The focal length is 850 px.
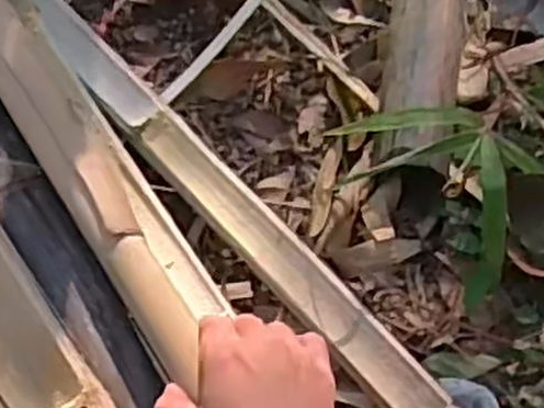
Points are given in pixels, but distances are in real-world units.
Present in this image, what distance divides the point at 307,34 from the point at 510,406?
1.114 ft

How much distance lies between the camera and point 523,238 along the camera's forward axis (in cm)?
65.2

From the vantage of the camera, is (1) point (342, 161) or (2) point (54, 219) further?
(1) point (342, 161)

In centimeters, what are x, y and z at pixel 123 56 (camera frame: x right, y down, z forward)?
(-12.6, -12.4, 71.5)

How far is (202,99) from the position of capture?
708 millimetres

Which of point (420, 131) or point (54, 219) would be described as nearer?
point (54, 219)

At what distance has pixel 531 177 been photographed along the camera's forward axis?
2.118 feet

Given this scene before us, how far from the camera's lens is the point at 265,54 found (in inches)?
28.98

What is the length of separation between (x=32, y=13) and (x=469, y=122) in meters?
0.35

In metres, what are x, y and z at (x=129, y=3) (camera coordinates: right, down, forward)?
(-0.122, -0.170, 0.725)

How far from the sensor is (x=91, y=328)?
1.834ft

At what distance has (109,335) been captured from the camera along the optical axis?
1.838 feet

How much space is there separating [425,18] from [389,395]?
30.9 cm

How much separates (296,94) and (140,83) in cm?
13.5

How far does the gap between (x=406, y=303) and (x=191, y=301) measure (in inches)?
6.84

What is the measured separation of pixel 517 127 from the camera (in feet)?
2.32

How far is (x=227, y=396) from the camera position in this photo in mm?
446

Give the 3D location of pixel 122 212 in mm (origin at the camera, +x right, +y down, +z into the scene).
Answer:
(-101, 5, 561)

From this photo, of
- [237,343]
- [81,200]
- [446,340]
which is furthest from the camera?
[446,340]

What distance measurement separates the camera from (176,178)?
25.51 inches

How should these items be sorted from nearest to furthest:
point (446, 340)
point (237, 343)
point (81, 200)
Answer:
point (237, 343) < point (81, 200) < point (446, 340)

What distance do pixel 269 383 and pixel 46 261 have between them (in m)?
0.21
